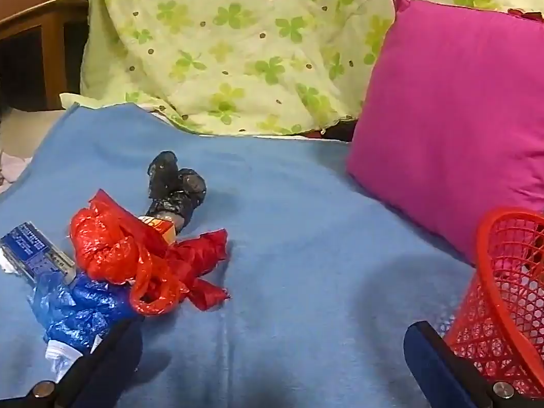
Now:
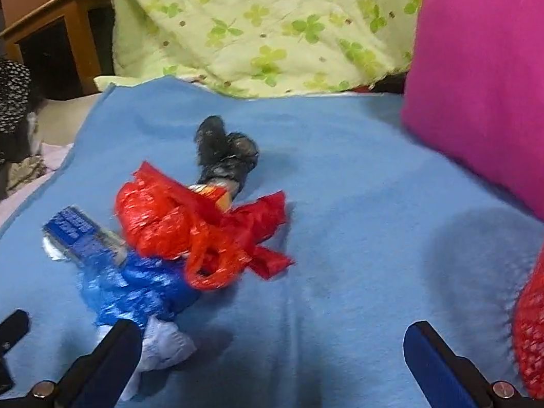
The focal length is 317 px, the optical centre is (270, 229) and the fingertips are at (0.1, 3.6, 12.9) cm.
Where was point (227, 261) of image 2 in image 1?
[169, 290]
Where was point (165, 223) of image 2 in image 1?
[115, 250]
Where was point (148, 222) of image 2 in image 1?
[99, 248]
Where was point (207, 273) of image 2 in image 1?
[150, 299]
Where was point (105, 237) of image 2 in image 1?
[56, 256]
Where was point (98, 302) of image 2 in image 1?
[48, 318]
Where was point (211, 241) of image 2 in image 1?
[155, 271]
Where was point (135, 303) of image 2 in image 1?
[83, 322]
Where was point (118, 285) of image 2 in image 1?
[67, 304]
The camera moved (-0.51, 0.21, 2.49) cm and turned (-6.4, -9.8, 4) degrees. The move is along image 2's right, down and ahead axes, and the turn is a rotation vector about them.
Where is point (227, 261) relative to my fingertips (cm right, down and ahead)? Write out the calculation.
Same point in image 1: (169, 290)
Lens distortion: small
With the camera's turn undone = (169, 290) rotated by (6.4, 9.8, -4) degrees = (230, 257)
Parallax in y = 257 - 261 = -4 px, too small to triangulate
Estimated depth ≈ 25.6 cm
Right of the camera = (x - centre x) · depth / focal length = (227 - 270) · 25.6 / 317 = -3.5 cm
Down from the camera = (y - centre y) · depth / focal length = (261 - 229) · 25.6 / 317 = 2.6 cm
Offset = (right, down, depth) - fingertips = (-3.5, 2.6, 25.6) - (0.1, 3.6, 12.9) = (-3.6, -1.0, 12.7) cm
Between the fingers? no
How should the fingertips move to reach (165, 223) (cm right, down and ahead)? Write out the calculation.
Same point in image 1: (115, 250)
Lens distortion: too large to triangulate
Estimated depth ≈ 23.7 cm
Right of the camera ≈ -8.1 cm
Down from the camera ≈ -0.5 cm
Offset = (right, down, depth) - fingertips = (-8.1, -0.5, 23.7) - (0.1, 3.6, 12.9) = (-8.2, -4.1, 10.8) cm
Between the fingers? no
